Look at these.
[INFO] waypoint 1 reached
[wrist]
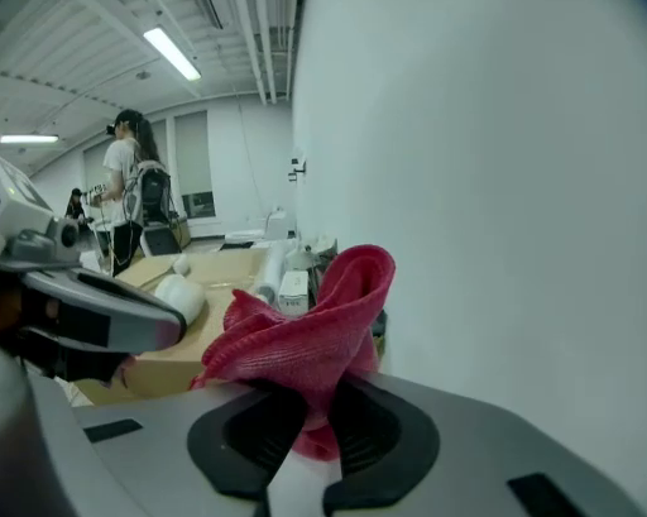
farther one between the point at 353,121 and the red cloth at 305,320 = the point at 353,121
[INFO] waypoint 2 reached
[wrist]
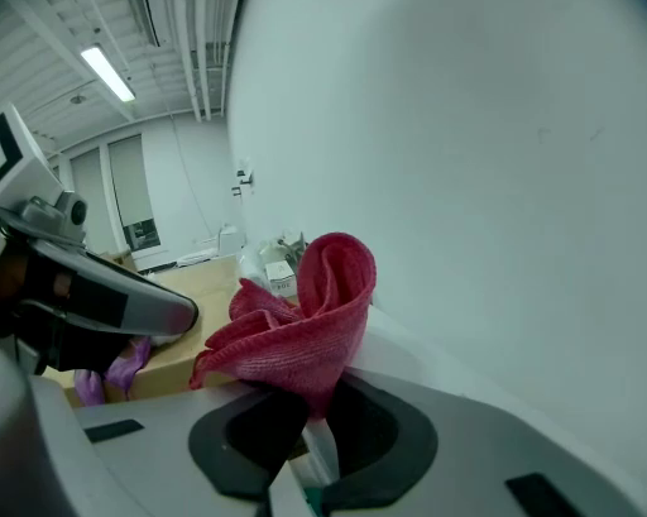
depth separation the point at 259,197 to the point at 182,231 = 68.4 inches
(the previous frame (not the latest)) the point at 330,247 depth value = 23.1 inches
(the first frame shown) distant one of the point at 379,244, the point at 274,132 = the point at 274,132
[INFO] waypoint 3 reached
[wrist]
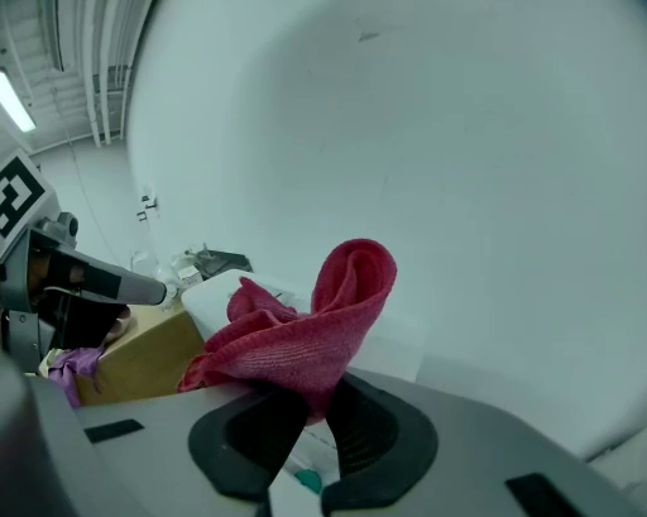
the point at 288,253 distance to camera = 15.8 inches
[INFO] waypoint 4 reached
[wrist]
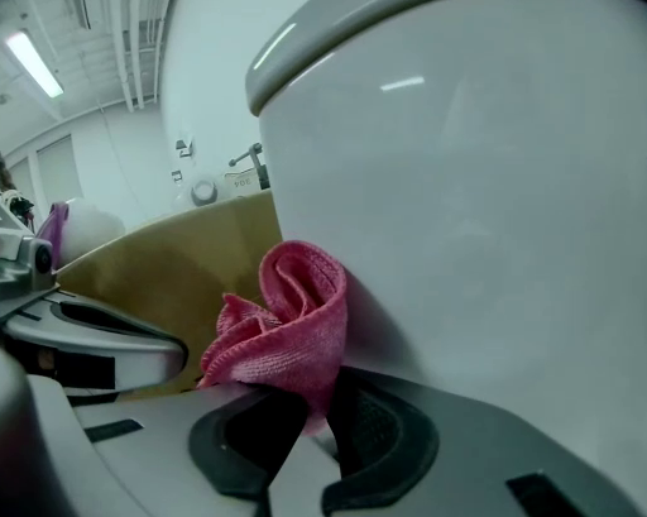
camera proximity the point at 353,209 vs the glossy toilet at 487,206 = the glossy toilet at 487,206
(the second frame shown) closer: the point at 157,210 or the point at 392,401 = the point at 392,401
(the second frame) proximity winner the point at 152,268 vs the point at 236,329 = the point at 236,329
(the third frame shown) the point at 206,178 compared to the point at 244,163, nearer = the point at 244,163
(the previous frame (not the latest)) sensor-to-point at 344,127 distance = 9.5 inches
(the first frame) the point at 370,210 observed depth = 13.3 inches
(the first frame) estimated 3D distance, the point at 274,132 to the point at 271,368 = 149.3 inches
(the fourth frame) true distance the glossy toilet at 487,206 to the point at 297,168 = 2.8 inches
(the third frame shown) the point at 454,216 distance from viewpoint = 7.9 inches
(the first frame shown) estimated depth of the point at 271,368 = 2.9 inches
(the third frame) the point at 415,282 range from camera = 10.1 inches
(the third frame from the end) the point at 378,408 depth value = 2.4 inches
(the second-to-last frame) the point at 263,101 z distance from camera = 11.9 inches
